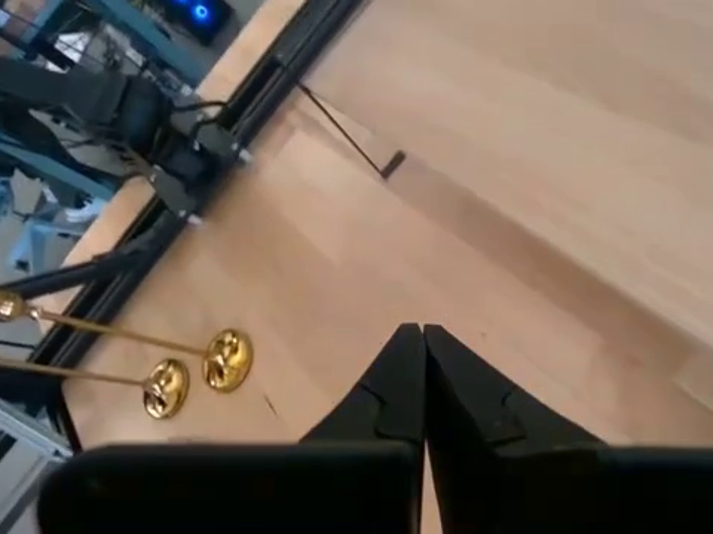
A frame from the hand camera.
Prompt: Find the real distance, not the image one, between pixel <8, 487> and pixel <144, 349>.
Response: Close to 26.6 centimetres.

Prompt: At what distance from the camera does pixel <144, 349> appear?
Response: Depth: 60.3 centimetres.

Prompt: checking depth order, pixel <8, 487> or pixel <373, 346> nearer the camera?
Response: I'd say pixel <373, 346>.

Prompt: Find the depth of pixel <412, 273>.
Response: 44.7 centimetres.

